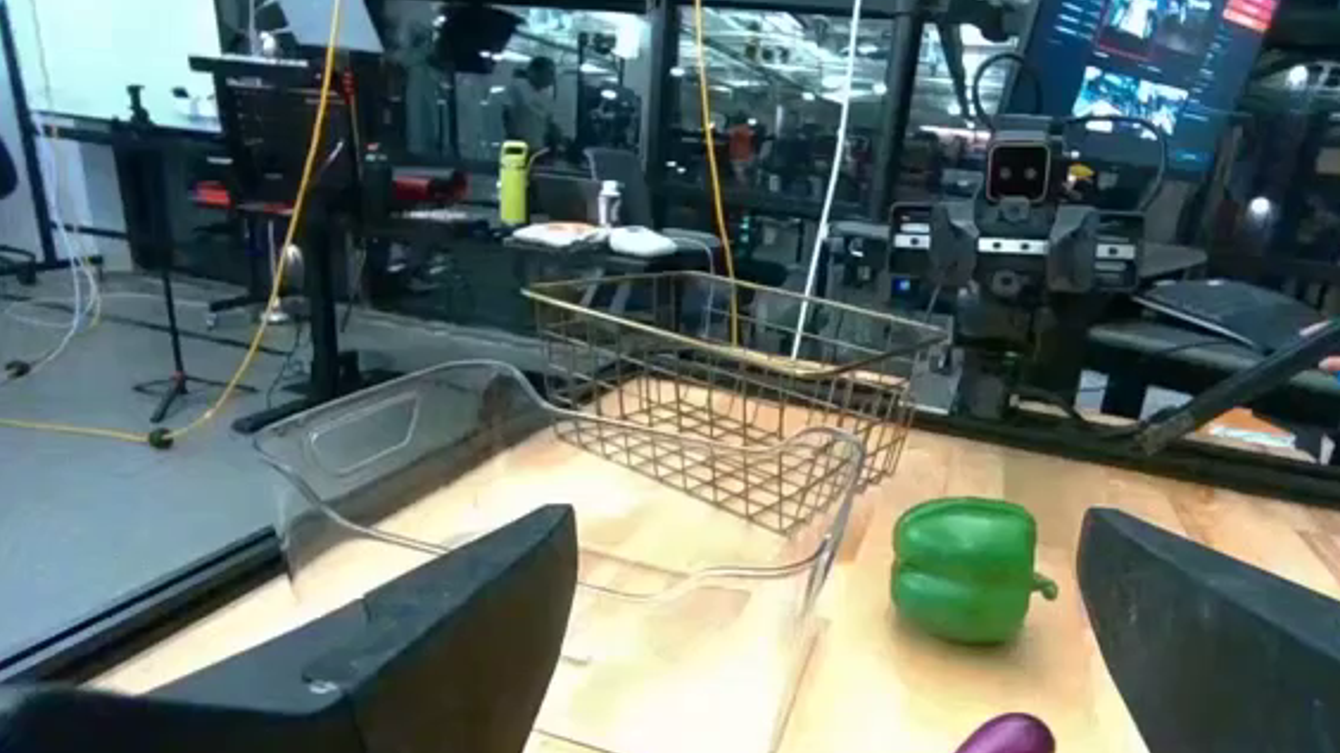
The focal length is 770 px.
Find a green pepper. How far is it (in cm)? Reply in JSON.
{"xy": [965, 580], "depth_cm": 40.5}
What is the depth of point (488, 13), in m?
3.605
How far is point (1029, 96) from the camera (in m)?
1.064
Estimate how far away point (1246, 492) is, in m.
0.688
